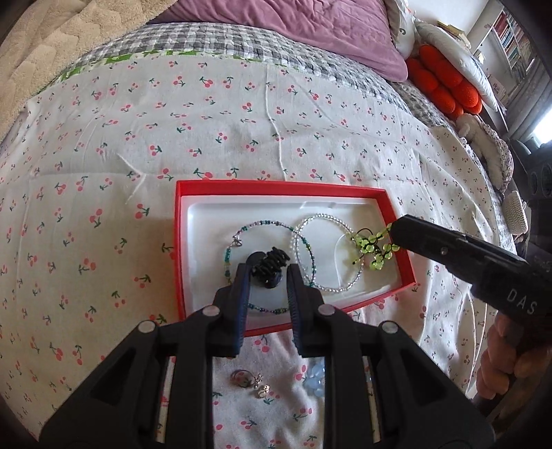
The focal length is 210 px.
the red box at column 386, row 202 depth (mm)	173
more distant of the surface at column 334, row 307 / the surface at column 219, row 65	surface at column 219, row 65
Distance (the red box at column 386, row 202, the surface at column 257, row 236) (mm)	124
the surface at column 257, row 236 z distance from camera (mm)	138
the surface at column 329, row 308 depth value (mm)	77
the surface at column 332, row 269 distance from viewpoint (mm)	147
